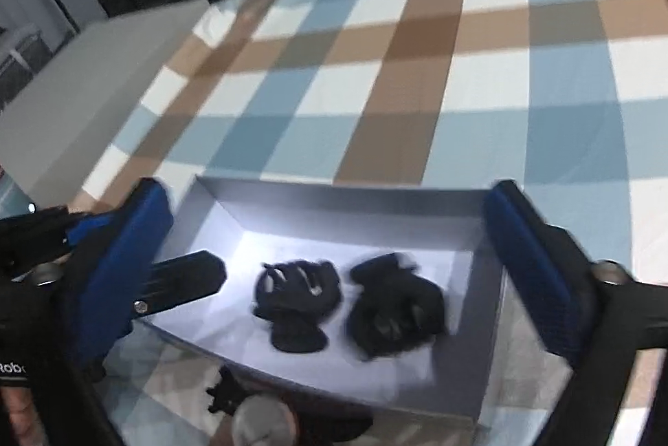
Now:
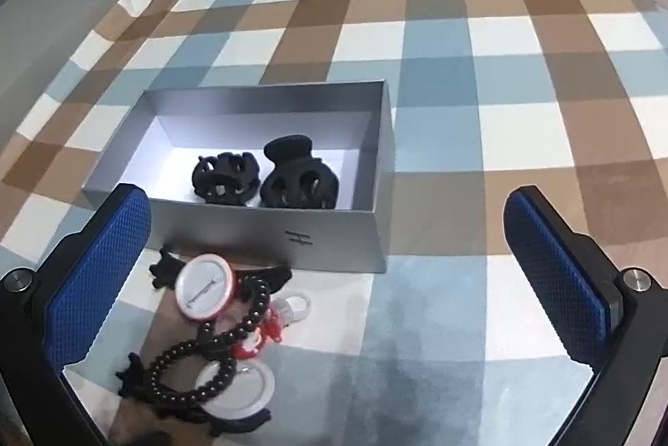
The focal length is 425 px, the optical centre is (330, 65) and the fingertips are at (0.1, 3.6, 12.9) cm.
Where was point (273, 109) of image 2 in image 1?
[360, 208]
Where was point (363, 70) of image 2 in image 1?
[479, 125]
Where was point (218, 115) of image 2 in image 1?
[293, 209]
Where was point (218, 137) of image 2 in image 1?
[295, 228]
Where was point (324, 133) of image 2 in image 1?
[426, 238]
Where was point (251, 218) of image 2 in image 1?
[325, 376]
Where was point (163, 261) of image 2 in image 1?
[222, 383]
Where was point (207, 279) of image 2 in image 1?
[268, 425]
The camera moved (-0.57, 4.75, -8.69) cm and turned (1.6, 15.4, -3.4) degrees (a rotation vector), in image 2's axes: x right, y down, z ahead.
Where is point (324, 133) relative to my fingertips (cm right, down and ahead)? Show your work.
Same point in image 1: (426, 238)
Lens distortion: too large to triangulate
Depth ≈ 29.0 cm
Right of the camera = (x − centre x) × depth ÷ focal length = (324 − 330) × 29.0 ÷ 425 = -0.4 cm
Down from the camera = (y − centre y) × depth ÷ focal length = (133 − 65) × 29.0 ÷ 425 = 4.6 cm
Offset = (right, down, depth) − fingertips = (-0.4, 4.6, 29.0) − (0.1, 3.6, 12.9) = (-0.5, 1.0, 16.1) cm
Would closing now pinch that exact spot? no
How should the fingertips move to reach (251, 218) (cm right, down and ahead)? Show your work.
Same point in image 1: (325, 376)
Lens distortion: too large to triangulate
Depth ≈ 19.9 cm
Right of the camera ≈ -3.9 cm
Down from the camera ≈ 7.6 cm
Offset = (right, down, depth) − fingertips = (-3.9, 7.6, 19.9) − (0.1, 3.6, 12.9) = (-4.0, 4.0, 7.0) cm
Would closing now pinch that exact spot? no
